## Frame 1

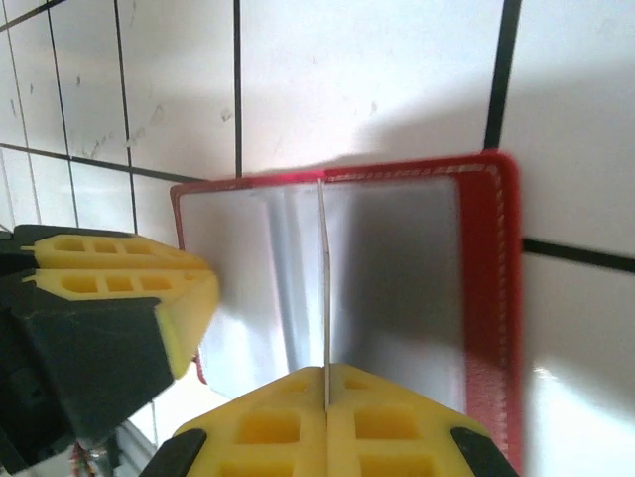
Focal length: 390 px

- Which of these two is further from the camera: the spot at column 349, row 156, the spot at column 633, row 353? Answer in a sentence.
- My answer is the spot at column 349, row 156.
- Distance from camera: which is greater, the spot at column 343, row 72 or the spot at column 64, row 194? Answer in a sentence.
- The farther one is the spot at column 64, row 194.
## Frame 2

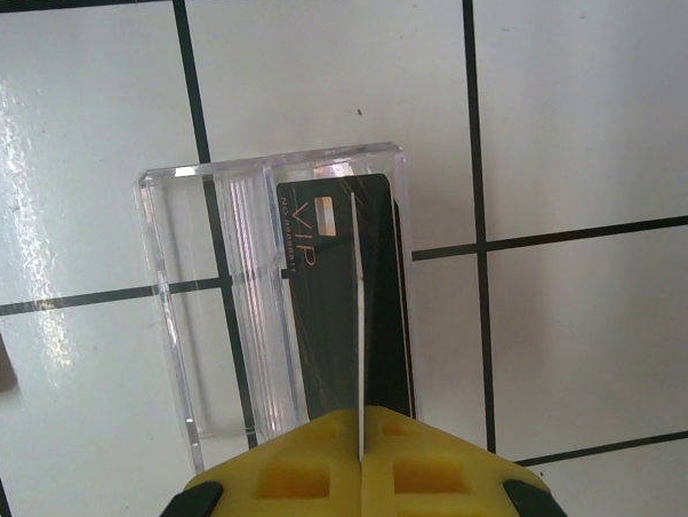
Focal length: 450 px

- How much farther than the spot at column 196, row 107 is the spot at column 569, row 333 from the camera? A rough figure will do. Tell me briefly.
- Estimated 1 inch.
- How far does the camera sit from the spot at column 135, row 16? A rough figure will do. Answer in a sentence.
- It's roughly 6 inches from the lens.
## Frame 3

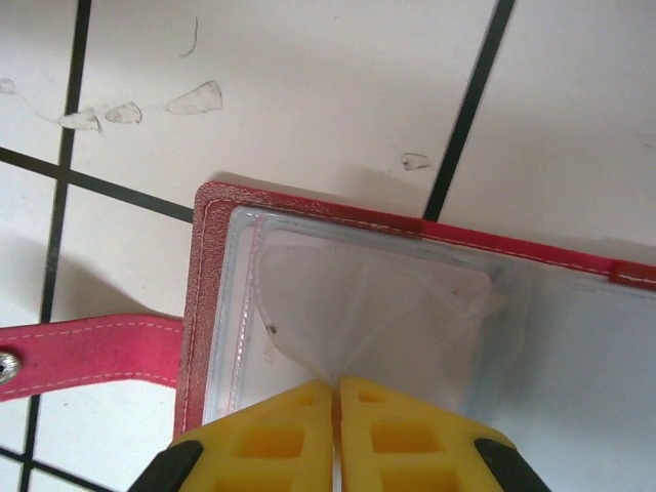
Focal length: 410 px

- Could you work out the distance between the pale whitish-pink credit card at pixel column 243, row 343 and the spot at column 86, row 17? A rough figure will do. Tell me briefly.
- Close to 4 inches.
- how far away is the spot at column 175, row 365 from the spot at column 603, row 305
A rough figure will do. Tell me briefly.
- Around 4 inches.
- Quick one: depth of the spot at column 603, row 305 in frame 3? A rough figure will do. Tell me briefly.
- 4 inches or so.
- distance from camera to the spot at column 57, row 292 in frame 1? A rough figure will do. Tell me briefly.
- 5 inches or so.
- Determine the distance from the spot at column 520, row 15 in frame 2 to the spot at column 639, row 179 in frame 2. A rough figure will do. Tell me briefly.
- Just about 3 inches.
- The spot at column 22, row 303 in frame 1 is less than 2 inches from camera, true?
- No.
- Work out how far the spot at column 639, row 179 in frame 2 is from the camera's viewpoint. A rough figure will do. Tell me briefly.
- 7 inches or so.
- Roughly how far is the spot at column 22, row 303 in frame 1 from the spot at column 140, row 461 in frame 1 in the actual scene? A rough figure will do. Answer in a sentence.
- It's about 10 inches.
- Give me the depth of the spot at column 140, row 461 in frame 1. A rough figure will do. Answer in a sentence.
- The depth is 12 inches.
